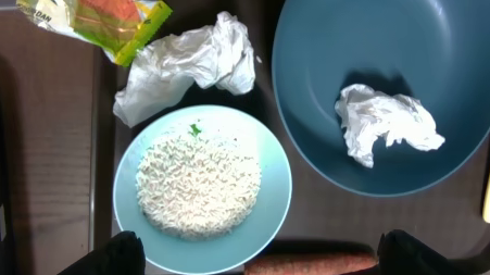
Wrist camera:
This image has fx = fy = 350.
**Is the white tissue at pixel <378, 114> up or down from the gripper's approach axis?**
down

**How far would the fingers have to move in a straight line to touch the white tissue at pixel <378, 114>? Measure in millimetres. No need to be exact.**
208

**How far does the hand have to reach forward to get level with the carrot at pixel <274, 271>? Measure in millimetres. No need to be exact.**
134

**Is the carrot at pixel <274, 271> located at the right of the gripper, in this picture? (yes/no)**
yes

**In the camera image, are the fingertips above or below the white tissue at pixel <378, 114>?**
below

